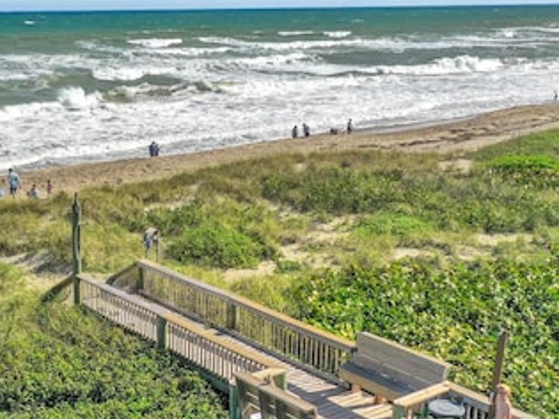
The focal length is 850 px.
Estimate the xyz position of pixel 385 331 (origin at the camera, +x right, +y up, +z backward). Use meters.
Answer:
(1.67, -1.94, -13.69)

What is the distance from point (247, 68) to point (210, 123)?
28.4 m

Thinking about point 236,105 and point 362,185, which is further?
point 236,105

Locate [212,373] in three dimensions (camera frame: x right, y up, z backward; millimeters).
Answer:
(-930, -2281, -11646)

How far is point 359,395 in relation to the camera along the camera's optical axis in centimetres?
1102

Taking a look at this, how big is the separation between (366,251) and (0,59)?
6230 cm

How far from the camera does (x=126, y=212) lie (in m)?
22.3

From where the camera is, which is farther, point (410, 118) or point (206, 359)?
point (410, 118)

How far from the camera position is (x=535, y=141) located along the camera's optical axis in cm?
3375

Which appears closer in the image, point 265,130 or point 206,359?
point 206,359

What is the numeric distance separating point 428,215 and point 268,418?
43.1 feet

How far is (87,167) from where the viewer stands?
33.5 metres

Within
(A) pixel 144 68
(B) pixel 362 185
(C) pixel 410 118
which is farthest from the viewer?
(A) pixel 144 68

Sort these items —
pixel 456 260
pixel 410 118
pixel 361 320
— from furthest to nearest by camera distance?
pixel 410 118 → pixel 456 260 → pixel 361 320

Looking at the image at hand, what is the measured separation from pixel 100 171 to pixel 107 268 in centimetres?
1577

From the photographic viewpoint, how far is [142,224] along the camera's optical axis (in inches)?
837

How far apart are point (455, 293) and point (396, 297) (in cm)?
107

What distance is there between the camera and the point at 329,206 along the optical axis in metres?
23.3

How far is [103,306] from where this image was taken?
1441 centimetres

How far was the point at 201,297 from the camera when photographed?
1383cm

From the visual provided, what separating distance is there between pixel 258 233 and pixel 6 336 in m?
8.24

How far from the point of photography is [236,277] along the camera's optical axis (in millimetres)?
17548

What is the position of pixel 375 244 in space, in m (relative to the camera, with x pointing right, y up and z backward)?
(2.13, -0.79, -19.55)
